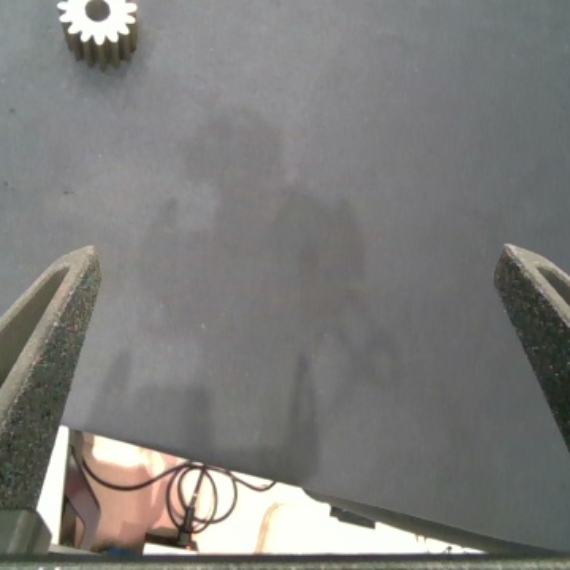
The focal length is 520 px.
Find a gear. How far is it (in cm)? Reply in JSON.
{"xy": [97, 48], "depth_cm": 29.3}
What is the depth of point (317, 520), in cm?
106.7
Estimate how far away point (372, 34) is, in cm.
34.8
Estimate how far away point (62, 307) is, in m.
0.102
